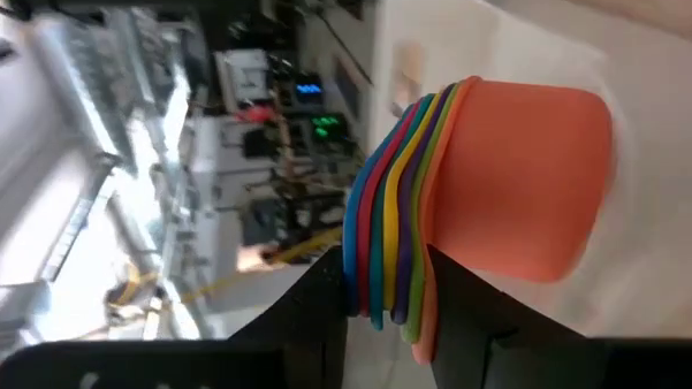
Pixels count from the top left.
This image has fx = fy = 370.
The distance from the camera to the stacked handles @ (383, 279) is 0.09 m.
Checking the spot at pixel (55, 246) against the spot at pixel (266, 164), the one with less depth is the spot at pixel (55, 246).
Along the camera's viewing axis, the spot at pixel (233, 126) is 5.16 m out.
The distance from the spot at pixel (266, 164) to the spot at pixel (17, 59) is 2.66 m.
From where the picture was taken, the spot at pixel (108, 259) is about 4.08 m away.
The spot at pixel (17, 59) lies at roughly 3.30 m from the camera.
